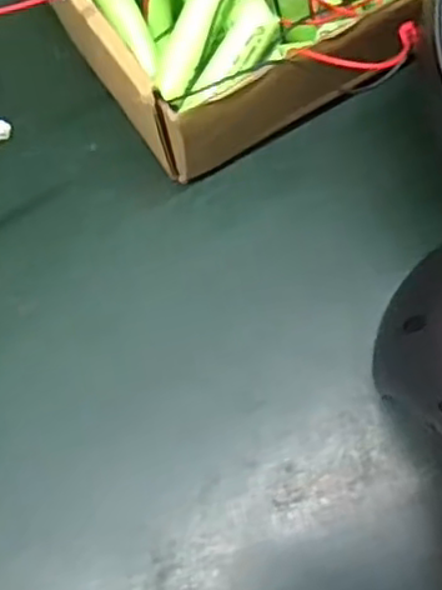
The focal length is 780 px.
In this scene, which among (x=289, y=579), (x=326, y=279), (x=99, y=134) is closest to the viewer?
(x=289, y=579)

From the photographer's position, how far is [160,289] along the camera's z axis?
276 mm

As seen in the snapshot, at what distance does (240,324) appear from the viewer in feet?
0.89

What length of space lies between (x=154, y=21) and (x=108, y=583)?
7.65 inches

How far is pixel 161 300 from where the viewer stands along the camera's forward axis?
274mm

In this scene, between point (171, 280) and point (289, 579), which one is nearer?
point (289, 579)

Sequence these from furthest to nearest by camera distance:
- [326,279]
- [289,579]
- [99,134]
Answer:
[99,134]
[326,279]
[289,579]

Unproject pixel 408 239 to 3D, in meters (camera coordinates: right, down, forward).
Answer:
(0.065, -0.019, 0.267)

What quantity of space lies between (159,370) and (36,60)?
14.5 cm

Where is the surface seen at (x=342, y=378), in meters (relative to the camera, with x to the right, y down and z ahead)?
(0.041, 0.028, 0.261)

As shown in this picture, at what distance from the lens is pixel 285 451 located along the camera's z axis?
0.26m

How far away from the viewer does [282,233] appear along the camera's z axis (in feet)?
0.92

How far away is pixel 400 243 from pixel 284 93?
0.07 metres

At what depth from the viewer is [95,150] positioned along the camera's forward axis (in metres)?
0.30

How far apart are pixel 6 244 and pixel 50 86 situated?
0.07 metres

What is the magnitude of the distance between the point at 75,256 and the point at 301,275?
8.0 cm

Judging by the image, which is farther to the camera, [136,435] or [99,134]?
[99,134]

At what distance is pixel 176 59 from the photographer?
268 mm

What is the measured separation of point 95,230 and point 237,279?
5.5cm

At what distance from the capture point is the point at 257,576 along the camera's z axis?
245 mm

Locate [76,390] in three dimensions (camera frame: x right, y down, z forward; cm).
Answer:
(-4.8, 3.1, 26.6)

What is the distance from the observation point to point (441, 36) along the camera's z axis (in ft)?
0.69
